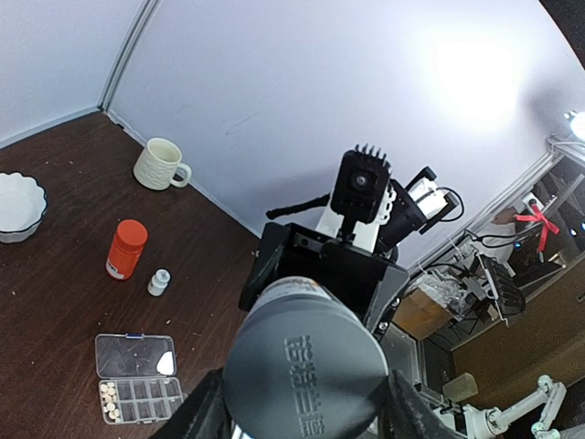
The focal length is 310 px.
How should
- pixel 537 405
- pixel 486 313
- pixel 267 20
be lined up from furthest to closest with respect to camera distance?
pixel 486 313, pixel 537 405, pixel 267 20

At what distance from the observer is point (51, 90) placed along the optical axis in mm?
498

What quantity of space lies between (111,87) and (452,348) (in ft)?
11.684

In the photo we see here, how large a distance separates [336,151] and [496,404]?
2640 mm

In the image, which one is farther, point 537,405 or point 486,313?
point 486,313

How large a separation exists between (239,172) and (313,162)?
0.202 metres

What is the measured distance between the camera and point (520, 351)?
7.072 feet

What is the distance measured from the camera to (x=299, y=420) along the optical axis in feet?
0.270

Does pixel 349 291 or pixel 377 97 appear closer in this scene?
pixel 349 291

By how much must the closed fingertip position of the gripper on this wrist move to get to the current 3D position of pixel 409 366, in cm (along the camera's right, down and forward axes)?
(33.9, 37.8, 76.4)

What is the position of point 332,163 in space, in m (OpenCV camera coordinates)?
(0.077, -0.161, 0.746)

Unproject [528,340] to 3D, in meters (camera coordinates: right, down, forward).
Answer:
(2.083, 1.025, 2.158)

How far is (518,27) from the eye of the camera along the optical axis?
48.2 centimetres

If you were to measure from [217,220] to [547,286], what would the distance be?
3.188m

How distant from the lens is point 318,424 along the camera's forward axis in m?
0.082

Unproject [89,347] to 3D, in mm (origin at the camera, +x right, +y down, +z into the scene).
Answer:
(-320, 179, 365)

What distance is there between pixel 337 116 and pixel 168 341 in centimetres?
59.1

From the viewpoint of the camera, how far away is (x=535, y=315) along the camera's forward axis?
2285 mm

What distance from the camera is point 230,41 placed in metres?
0.633

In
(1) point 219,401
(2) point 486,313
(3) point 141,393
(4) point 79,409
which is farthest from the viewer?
(2) point 486,313

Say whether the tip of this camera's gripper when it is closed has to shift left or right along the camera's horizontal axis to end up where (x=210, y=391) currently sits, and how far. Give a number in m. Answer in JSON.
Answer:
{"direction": "left", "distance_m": 0.027}

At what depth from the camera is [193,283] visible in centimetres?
58.1

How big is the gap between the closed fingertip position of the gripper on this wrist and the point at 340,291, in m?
0.155

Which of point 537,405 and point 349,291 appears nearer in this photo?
point 349,291

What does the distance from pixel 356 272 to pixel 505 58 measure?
672mm

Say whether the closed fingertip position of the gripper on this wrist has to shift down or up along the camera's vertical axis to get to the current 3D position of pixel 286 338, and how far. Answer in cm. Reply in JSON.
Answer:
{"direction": "up", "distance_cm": 2.1}

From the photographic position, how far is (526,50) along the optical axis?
0.504 metres
